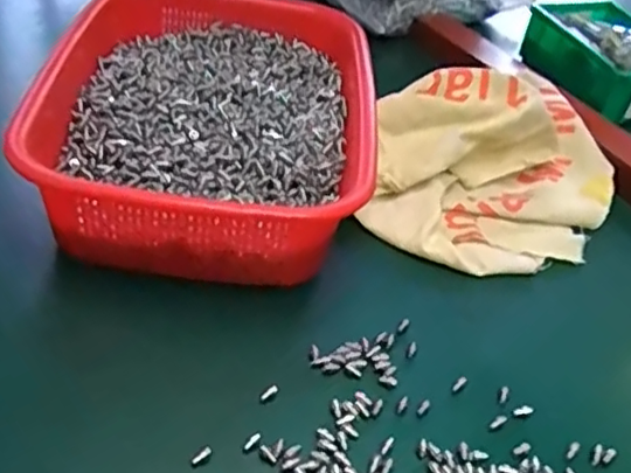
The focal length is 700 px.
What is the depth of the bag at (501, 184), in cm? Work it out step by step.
Edge pixels: (354, 215), (608, 213)
Physical span ≈ 18.2 cm
Span in pixels = sqrt((608 - 354)^2 + (215 - 213)^2) = 254 px
Distance = focal length * physical span / span in pixels = 700 * 18.2 / 254 = 50.2 cm
